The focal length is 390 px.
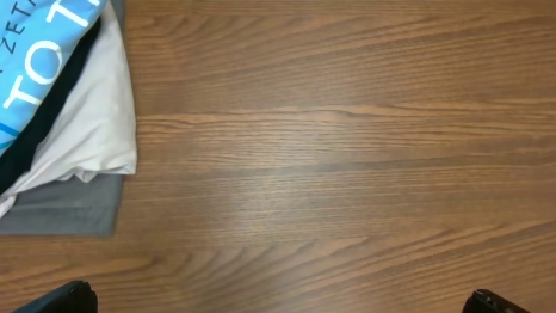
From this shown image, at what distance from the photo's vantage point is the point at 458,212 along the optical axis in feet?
1.60

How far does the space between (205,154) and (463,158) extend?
32.9cm

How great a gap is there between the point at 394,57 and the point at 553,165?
0.856ft

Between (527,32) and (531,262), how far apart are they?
31.5cm

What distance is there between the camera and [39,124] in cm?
37.4

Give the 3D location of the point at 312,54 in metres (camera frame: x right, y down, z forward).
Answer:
(0.043, -0.129, 0.493)

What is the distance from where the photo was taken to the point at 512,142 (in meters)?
0.51

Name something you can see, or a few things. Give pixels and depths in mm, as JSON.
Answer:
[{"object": "black garment", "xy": [42, 129], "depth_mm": 377}]

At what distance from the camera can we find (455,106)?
50.9cm

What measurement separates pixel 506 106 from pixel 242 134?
1.170ft

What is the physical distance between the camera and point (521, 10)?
0.55 metres

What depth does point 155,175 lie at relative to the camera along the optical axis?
447 mm

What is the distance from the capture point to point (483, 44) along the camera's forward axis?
1.733ft

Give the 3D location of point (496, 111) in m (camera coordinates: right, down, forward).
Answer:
(0.294, -0.060, 0.516)

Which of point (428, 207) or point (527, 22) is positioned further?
point (527, 22)

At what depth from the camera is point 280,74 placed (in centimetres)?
48.4

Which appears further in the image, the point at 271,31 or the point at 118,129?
the point at 271,31

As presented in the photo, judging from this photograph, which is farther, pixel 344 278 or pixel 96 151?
pixel 344 278
